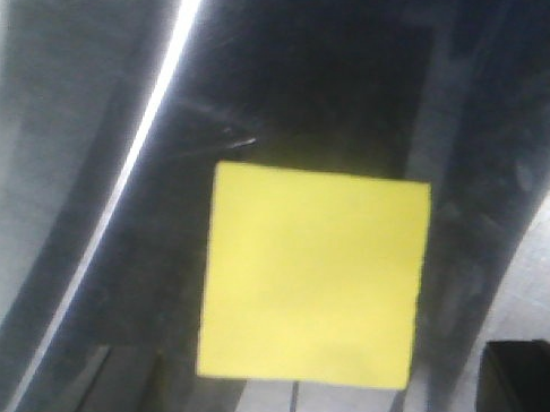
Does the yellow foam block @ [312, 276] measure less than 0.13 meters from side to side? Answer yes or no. Yes
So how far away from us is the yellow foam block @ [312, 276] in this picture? That's 0.156 meters.
